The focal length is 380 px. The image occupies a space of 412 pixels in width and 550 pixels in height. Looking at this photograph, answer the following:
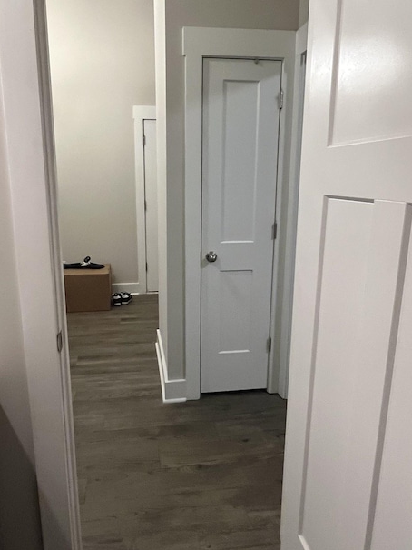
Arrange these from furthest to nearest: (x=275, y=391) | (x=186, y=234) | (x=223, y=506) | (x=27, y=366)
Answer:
(x=275, y=391)
(x=186, y=234)
(x=223, y=506)
(x=27, y=366)

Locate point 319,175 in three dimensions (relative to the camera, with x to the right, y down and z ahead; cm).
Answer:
(30, -27, 102)

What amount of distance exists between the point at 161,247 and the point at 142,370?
0.97 m

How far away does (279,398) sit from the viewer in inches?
99.8

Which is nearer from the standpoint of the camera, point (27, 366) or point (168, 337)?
point (27, 366)

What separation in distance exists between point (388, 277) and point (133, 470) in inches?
65.1

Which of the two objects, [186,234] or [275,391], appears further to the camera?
[275,391]

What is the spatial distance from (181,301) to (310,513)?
4.38 feet

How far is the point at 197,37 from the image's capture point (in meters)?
1.90

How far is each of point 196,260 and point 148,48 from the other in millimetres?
3013

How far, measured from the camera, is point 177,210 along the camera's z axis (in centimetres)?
216

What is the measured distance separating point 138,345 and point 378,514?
8.45 ft

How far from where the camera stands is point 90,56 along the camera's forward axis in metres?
3.87

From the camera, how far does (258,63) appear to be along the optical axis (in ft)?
6.64

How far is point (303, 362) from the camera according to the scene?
3.83 ft

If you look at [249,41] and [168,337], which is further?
[168,337]

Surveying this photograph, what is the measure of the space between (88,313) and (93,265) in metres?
0.56

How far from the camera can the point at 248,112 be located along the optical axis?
209 cm

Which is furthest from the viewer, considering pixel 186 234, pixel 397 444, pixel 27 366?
pixel 186 234

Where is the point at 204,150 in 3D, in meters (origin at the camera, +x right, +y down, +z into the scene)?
(-0.01, -0.70, 2.09)

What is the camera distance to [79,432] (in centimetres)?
215

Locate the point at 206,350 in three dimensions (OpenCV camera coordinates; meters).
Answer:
(0.00, 0.47, 2.43)

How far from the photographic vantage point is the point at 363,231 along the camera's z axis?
0.85 meters
